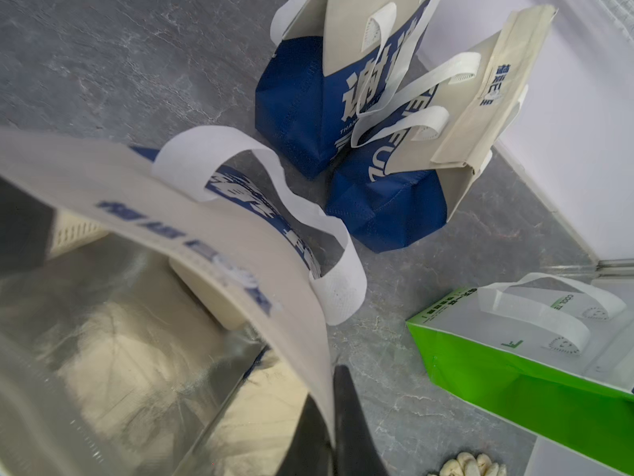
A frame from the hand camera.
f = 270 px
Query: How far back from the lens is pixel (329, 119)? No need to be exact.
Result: ~29 centimetres
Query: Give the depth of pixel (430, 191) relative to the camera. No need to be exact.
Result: ~28 centimetres
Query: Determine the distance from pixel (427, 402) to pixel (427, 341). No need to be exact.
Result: ~12 centimetres
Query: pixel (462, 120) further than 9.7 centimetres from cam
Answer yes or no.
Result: yes
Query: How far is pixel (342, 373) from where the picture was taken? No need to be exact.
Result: ~9 centimetres
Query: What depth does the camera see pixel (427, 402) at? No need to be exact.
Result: ~43 centimetres
